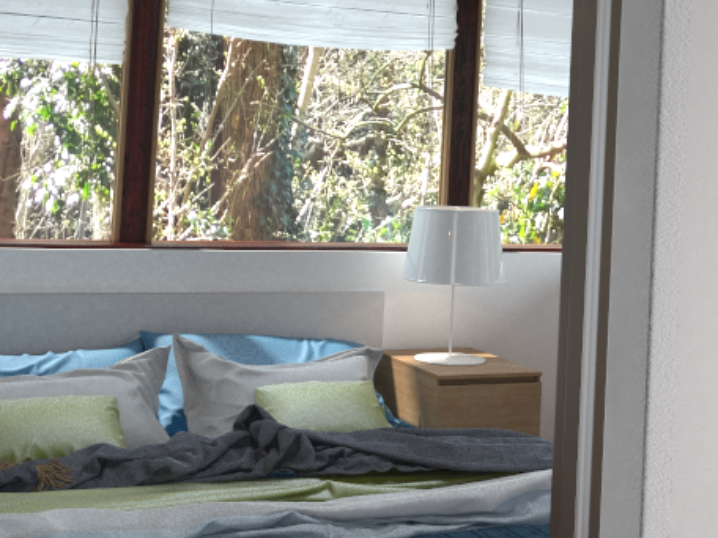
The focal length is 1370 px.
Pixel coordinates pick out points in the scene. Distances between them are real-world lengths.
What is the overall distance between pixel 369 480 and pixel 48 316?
1586mm

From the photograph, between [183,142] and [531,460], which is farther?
[183,142]

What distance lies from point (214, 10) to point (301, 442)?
2.01m

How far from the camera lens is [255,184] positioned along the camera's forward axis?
5.53 m

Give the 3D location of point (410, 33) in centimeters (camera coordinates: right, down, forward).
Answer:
(21, -97, 563)

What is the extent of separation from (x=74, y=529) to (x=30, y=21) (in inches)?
87.9

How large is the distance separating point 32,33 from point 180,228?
3.05ft

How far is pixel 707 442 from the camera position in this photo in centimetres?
126

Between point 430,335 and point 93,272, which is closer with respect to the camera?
point 93,272

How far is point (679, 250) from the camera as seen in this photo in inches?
51.1

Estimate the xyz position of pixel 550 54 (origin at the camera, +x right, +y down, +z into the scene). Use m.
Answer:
(0.83, -0.94, 5.91)

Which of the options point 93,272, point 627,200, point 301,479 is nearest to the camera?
point 627,200

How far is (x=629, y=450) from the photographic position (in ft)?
4.42

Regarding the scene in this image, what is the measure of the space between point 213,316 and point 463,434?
1303 mm

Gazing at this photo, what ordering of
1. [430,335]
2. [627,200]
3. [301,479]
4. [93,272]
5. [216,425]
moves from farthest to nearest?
[430,335] > [93,272] > [216,425] > [301,479] > [627,200]

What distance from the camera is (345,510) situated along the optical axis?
3.74 metres

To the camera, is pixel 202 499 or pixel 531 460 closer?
pixel 202 499

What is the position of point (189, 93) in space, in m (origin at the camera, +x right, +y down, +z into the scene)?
(-0.66, -0.69, 5.39)

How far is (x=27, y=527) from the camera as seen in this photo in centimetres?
350

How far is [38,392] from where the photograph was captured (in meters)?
4.59

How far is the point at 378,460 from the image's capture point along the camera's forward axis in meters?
4.15

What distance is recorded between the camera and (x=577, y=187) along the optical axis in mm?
1363

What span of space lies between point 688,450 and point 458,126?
4.60 meters
